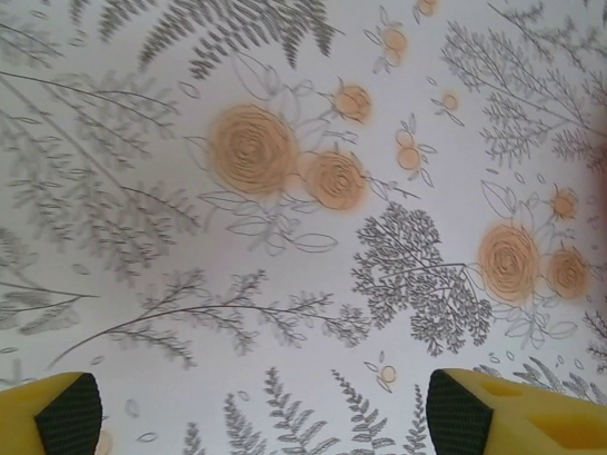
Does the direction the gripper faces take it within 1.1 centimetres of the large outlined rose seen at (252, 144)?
No.

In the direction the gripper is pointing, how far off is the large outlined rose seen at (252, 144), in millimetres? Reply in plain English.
The along-axis distance from the fingertips to the large outlined rose seen at (252, 144) works out to 115 millimetres.

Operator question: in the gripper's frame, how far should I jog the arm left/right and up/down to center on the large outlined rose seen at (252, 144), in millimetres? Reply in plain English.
The sideways and vertical offset from the gripper's axis to the large outlined rose seen at (252, 144) is 3 millimetres left and 24 millimetres up.

